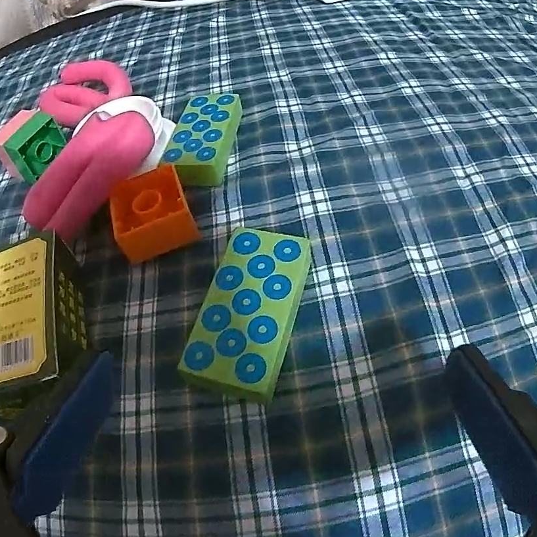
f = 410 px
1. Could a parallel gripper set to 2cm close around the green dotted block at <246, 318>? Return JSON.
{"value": false}
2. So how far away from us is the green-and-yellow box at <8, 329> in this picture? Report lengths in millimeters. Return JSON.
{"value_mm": 115}
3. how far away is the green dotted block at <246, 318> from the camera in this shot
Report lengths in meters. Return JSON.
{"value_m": 0.132}
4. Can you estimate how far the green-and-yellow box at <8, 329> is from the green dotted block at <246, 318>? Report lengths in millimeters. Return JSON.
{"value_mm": 85}
